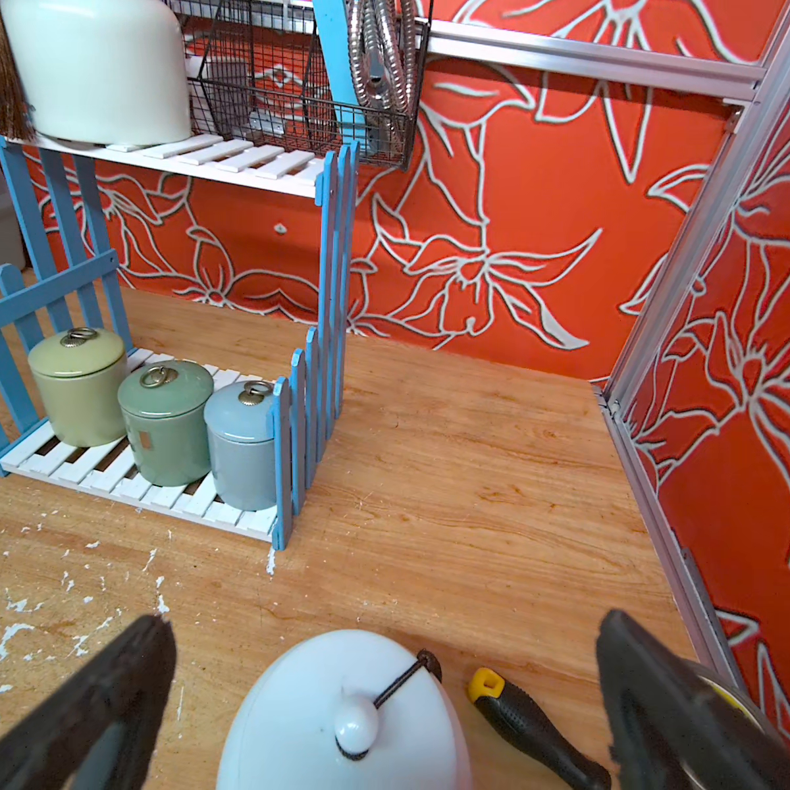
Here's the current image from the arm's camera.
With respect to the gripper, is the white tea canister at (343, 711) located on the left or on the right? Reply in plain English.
The lateral correction needed for the white tea canister at (343, 711) is to the left.
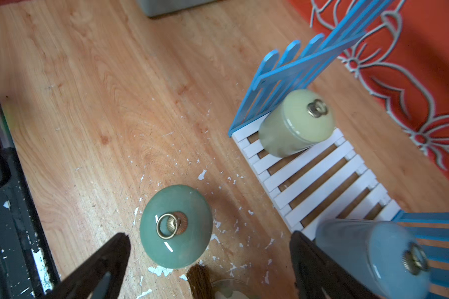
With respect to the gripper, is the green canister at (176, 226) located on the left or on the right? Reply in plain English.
The lateral correction needed for the green canister at (176, 226) is to the left.
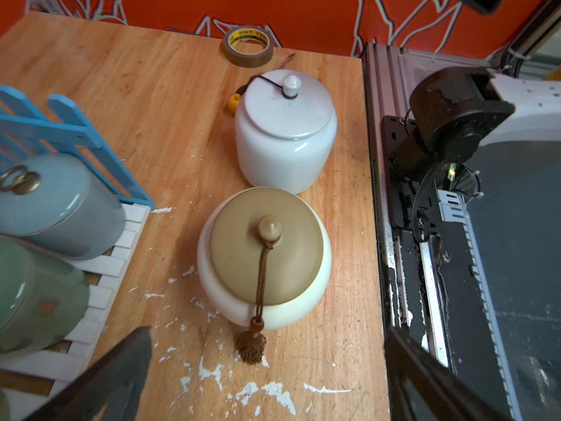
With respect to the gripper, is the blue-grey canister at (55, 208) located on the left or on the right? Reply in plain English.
The lateral correction needed for the blue-grey canister at (55, 208) is to the left.
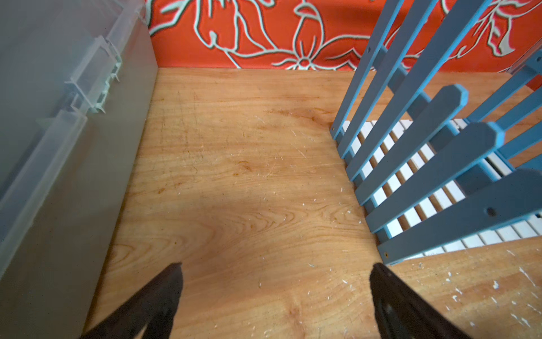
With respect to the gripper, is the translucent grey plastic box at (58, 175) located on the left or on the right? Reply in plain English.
The lateral correction needed for the translucent grey plastic box at (58, 175) is to the left.
